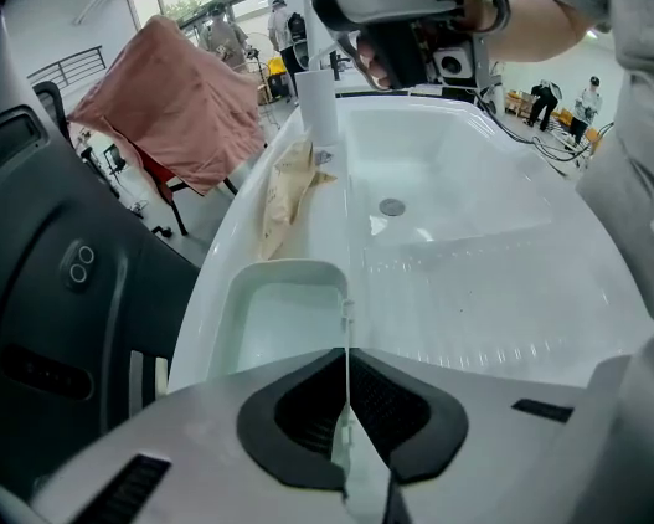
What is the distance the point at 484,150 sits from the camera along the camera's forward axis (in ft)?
0.905

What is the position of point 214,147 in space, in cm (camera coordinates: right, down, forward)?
(-41.8, -41.4, 56.5)

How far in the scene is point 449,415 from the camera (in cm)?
4.0

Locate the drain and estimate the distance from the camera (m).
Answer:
(391, 206), 0.391 m

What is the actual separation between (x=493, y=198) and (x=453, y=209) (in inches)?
3.72

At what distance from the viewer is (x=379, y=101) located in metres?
0.372

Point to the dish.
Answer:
[272, 313]

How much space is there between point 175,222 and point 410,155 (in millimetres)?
1377

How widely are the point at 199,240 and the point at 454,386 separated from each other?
1.179 meters

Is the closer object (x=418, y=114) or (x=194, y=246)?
(x=418, y=114)

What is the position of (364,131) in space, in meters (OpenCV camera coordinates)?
(0.089, -0.327, 0.402)

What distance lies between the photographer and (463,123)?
0.317 m

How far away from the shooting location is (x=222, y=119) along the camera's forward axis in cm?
54.4

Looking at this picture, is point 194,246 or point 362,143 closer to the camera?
point 362,143

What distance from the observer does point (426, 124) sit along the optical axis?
0.368 meters

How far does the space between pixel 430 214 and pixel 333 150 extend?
252 mm

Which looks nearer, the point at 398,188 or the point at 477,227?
the point at 477,227

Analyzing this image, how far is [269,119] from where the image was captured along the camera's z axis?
2.297 m

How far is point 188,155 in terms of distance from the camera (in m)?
0.550
